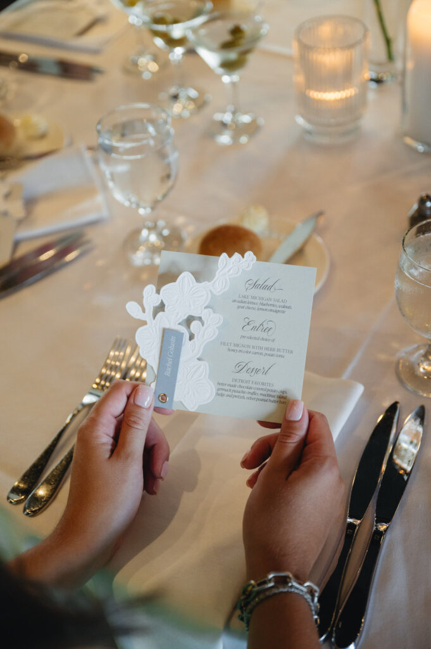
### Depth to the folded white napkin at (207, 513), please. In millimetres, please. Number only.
652

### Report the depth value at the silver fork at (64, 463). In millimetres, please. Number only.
691

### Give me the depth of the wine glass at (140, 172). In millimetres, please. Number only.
845

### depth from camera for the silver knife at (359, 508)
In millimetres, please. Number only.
632

